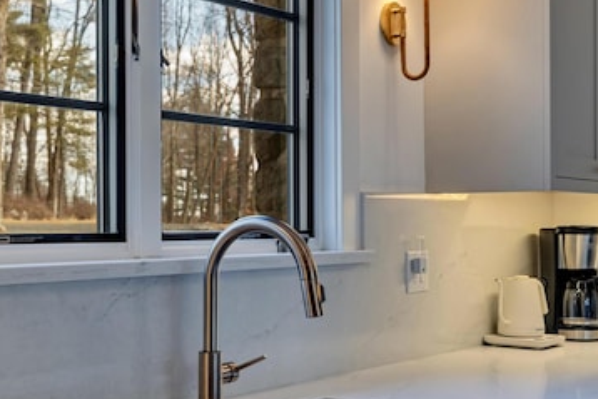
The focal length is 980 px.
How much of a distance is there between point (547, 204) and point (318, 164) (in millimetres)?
1222

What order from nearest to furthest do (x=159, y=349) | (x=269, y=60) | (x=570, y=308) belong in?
1. (x=159, y=349)
2. (x=269, y=60)
3. (x=570, y=308)

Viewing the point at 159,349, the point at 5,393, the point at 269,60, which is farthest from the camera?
the point at 269,60

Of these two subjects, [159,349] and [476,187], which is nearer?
[159,349]

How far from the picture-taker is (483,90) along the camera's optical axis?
8.96ft

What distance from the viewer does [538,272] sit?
3292mm

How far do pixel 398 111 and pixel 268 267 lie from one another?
0.77 meters

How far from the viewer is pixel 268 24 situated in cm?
242

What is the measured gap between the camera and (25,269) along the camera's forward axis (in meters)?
1.63

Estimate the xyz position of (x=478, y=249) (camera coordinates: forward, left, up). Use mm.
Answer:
(3006, -546, -153)

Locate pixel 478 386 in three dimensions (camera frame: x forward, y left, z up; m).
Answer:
(2.25, -0.41, -0.43)

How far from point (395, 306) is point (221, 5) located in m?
0.92

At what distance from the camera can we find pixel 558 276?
3182 millimetres

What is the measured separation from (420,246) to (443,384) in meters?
0.56

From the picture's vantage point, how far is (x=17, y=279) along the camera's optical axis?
5.31ft

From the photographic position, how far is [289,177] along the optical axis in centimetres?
247

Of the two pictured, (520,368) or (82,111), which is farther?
(520,368)

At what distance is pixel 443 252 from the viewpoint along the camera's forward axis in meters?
2.84

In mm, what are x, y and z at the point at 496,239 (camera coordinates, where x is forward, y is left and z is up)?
(3102, -620, -126)

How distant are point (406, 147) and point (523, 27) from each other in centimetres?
45

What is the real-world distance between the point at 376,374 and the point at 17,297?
1056 mm

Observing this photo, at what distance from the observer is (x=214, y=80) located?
225cm

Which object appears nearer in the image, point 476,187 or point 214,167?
point 214,167
